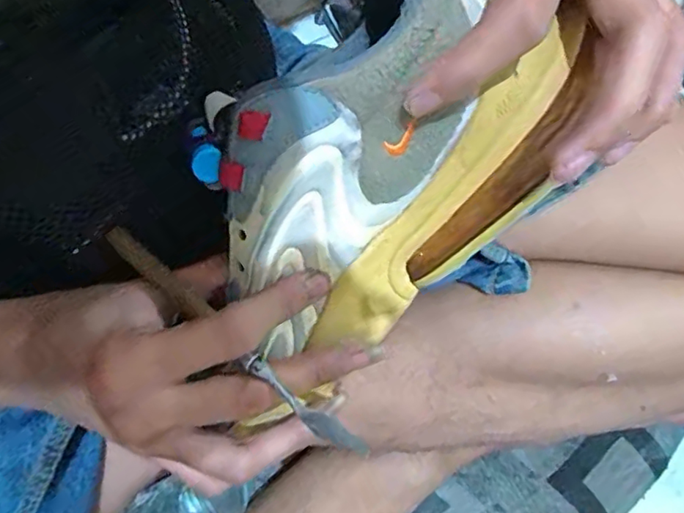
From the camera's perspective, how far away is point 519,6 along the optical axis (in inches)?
6.66

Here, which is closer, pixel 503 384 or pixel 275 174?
pixel 275 174

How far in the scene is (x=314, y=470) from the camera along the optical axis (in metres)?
0.32

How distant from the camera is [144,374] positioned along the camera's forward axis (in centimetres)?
20.9

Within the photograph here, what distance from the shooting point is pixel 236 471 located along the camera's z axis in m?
0.22

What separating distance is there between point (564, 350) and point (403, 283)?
8.9 centimetres

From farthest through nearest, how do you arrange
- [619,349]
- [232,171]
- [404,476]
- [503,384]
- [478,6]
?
[404,476], [503,384], [619,349], [232,171], [478,6]

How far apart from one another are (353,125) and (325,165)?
0.02m

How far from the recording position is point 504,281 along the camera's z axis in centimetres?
27.1

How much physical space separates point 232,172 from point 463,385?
165mm

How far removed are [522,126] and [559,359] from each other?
0.12 meters

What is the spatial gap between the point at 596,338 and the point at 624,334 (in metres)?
0.01

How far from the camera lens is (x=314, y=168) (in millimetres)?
213

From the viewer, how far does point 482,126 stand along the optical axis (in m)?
0.21

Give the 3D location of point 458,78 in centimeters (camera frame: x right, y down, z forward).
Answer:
(3.9, -5.9, 18.3)

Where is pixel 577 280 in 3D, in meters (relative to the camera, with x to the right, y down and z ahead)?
(0.117, 0.012, 0.273)

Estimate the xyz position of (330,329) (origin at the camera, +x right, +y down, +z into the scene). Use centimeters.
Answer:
(-0.5, 3.3, 25.1)

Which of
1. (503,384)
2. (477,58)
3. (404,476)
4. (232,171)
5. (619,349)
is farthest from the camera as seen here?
(404,476)

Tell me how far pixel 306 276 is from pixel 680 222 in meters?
0.18

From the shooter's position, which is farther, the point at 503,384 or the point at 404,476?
the point at 404,476

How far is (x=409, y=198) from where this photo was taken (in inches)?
9.06

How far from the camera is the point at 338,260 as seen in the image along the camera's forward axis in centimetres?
23.8

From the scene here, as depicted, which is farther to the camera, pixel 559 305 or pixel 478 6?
pixel 559 305
